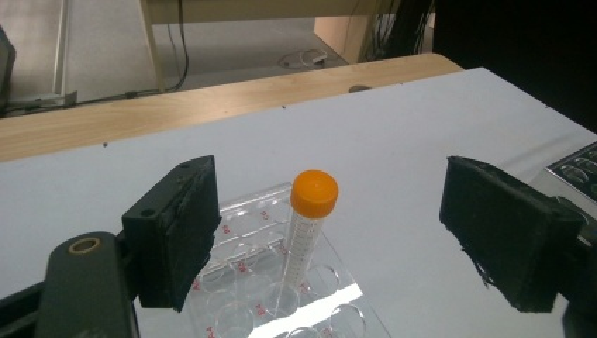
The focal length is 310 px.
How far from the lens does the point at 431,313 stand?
0.226 metres

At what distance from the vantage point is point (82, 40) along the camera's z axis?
1.813m

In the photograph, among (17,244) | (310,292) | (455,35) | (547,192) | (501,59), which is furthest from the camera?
(455,35)

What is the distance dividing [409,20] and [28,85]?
1806 millimetres

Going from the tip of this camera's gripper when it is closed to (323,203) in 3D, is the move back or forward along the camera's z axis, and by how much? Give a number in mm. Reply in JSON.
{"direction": "forward", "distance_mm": 20}

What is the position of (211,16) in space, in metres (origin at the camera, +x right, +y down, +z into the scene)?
(-0.387, -0.685, 1.361)

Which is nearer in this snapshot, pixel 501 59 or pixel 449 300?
pixel 449 300

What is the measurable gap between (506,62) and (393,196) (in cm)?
108.5

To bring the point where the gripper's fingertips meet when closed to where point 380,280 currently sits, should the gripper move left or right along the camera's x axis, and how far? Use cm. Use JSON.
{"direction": "right", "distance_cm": 5.5}

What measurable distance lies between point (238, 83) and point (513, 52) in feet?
3.471

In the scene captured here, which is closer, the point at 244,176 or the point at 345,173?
the point at 244,176

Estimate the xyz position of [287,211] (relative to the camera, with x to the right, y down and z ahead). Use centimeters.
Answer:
(-0.6, 2.6, 18.8)

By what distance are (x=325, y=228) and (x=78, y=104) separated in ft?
5.138

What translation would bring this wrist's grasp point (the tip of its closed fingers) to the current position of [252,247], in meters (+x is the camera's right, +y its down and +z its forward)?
(-0.035, 0.041, 0.057)

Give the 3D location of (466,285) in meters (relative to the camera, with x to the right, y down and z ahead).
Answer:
(0.136, 0.094, 0.245)

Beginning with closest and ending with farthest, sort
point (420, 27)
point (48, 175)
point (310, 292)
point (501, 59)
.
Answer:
point (310, 292) → point (48, 175) → point (501, 59) → point (420, 27)

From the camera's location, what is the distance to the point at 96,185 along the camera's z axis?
0.268 metres

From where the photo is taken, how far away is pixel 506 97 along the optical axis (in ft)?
1.554

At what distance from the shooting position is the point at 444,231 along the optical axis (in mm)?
280

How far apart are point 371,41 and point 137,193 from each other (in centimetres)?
182.2

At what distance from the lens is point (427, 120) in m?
0.402

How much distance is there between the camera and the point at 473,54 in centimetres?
119.3

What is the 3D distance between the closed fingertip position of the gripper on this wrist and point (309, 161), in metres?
0.210

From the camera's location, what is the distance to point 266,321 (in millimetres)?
144

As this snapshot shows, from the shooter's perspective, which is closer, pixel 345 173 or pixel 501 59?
pixel 345 173

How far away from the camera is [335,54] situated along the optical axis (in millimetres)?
2103

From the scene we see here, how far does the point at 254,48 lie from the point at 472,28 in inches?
50.55
